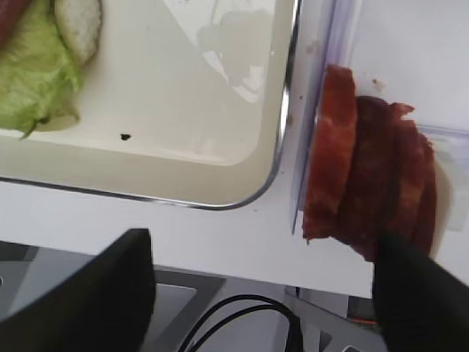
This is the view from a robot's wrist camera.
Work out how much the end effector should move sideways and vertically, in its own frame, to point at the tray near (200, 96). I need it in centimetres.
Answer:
Left by 2.9 centimetres, up by 2.0 centimetres
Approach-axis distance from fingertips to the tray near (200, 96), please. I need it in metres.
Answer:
About 0.099 metres
